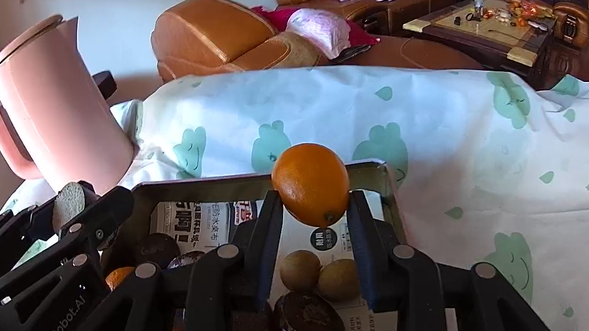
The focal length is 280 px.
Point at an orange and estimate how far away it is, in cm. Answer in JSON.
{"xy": [310, 183], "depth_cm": 11.0}
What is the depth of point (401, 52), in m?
1.277
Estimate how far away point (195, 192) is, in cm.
19.8
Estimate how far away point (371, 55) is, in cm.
130.7
